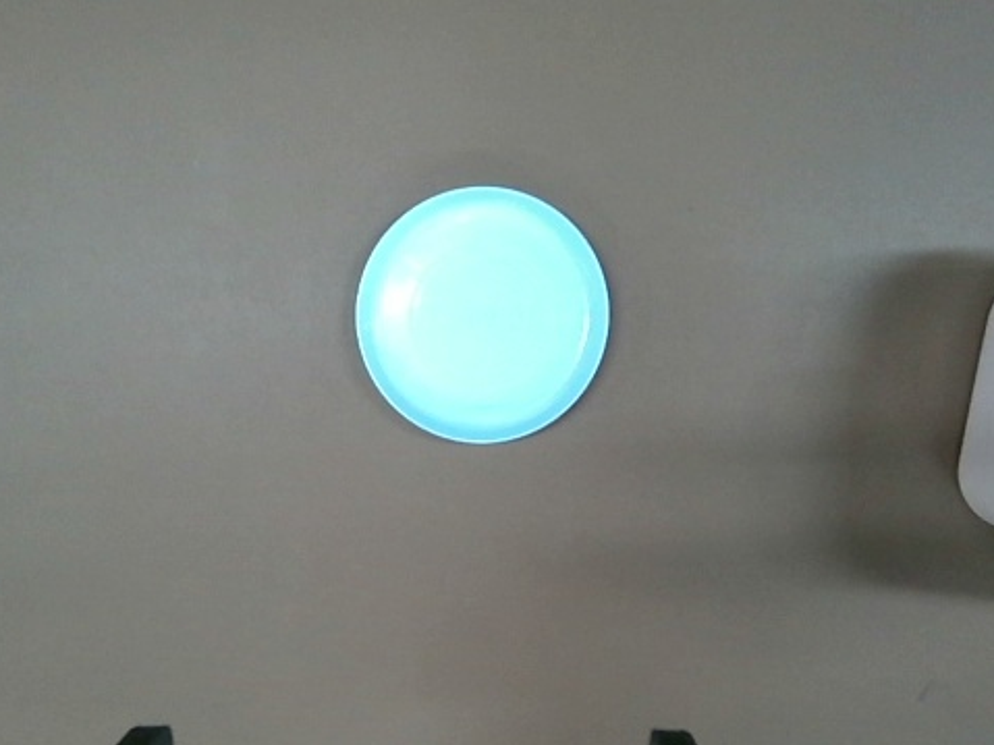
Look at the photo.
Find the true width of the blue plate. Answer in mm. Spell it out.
one hundred eighty-five millimetres
